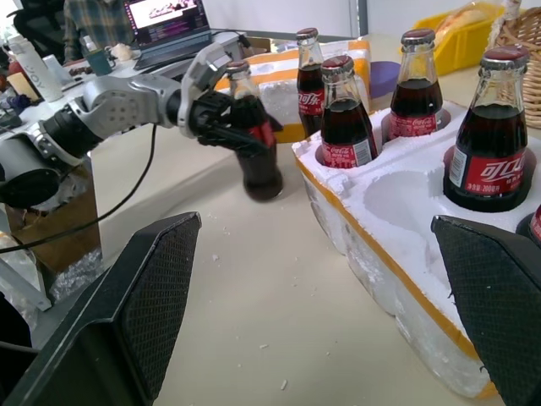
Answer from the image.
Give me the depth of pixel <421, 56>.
About 29.4 centimetres.

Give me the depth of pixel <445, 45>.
About 58.5 centimetres.

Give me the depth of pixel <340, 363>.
About 26.8 centimetres.

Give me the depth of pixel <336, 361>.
About 27.0 centimetres.

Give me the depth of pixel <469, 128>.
About 24.3 centimetres.

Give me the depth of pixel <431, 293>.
About 19.4 centimetres.

